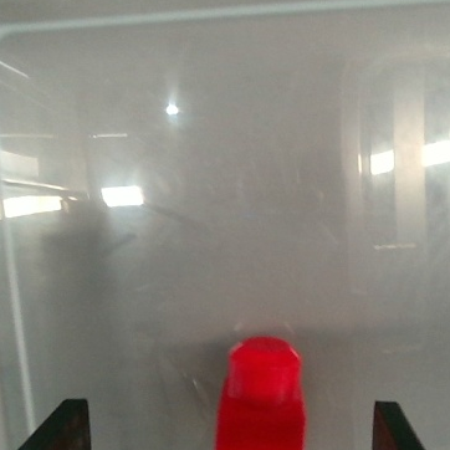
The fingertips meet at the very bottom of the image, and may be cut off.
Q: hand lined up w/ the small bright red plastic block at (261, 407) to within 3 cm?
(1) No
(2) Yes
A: 2
